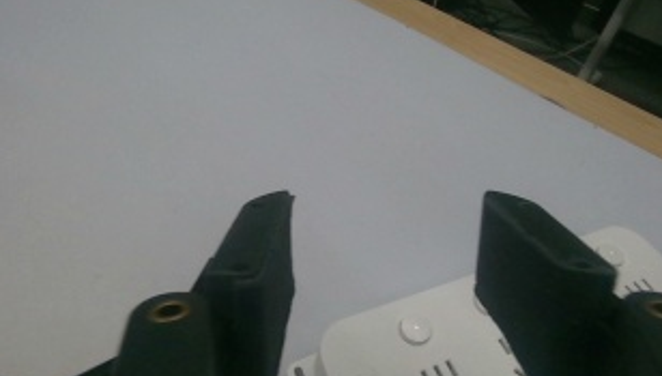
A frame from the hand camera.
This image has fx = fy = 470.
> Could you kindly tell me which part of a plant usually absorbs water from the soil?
A plant's roots usually absorb water from the soil.
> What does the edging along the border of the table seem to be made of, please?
Wood or wood-look material
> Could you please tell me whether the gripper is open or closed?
Open
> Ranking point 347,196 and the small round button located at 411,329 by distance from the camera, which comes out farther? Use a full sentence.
Of point 347,196 and the small round button located at 411,329, the more distant from the viewpoint is point 347,196.
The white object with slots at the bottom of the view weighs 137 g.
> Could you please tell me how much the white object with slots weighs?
The white object with slots weighs 137 g.
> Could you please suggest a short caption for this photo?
Gripper above a white slotted object
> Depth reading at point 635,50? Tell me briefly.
Point 635,50 appears at a camera distance of 183.9 centimetres.
